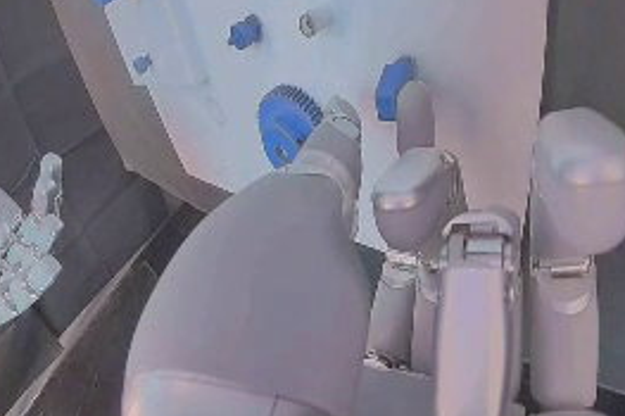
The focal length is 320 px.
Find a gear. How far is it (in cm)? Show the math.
Position in the image: (283, 120)
Opposite edges: (264, 149), (303, 92)
Apparent size = sqrt((303 - 264)^2 + (149 - 92)^2) = 69 px
Physical size ≈ 4.7 cm
Distance from the camera = focal length * physical size / apparent size = 320 * 4.7 / 69 = 21.8 cm
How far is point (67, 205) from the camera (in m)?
0.83
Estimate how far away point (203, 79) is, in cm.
23.9
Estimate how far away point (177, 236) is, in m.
1.06
